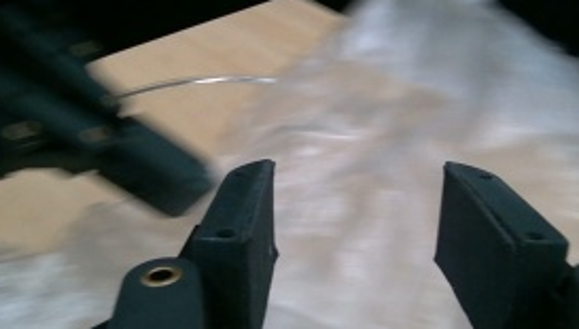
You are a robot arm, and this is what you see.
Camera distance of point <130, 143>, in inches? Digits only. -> 6.3
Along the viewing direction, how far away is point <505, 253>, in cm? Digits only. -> 7.4
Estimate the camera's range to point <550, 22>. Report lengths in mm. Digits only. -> 1959
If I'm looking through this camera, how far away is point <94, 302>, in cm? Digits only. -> 29.5
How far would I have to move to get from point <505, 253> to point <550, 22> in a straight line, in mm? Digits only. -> 2282
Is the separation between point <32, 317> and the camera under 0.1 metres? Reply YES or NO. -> NO.
